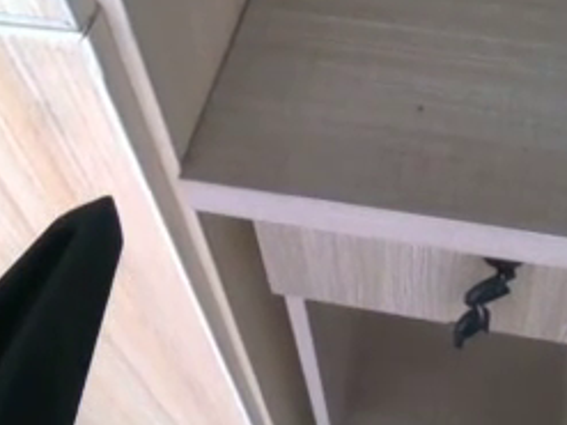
So how far away from us is point (196, 116) in this picture?
A: 187.7cm
B: 19.7cm
C: 41.8cm
D: 88.5cm
C
Point (76, 97) vs point (313, 14), which is nearer the lens?
A: point (313, 14)
B: point (76, 97)
B
For this photo, is the key near (480, 302) or point (134, 44) closer to the camera?
A: point (134, 44)
B: the key near (480, 302)
A
Which lies at a shorter distance from the camera: point (350, 86) or point (184, 387)?
A: point (350, 86)
B: point (184, 387)
A
Distance of point (219, 44) from the lens?
A: 194.0cm
B: 20.8cm
C: 43.8cm
D: 92.2cm
C
